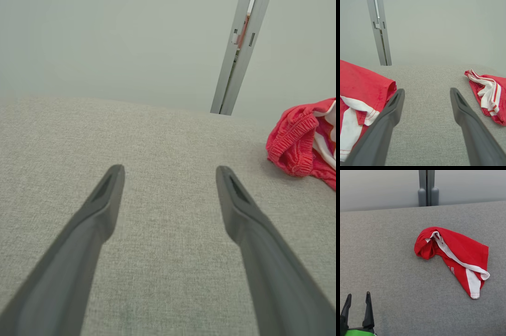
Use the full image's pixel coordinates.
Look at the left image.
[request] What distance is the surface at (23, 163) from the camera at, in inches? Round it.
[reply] 10 inches
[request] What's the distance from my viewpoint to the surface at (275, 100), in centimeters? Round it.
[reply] 74 centimeters
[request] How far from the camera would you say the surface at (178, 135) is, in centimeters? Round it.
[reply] 35 centimeters
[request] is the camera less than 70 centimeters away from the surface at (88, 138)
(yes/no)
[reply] Yes
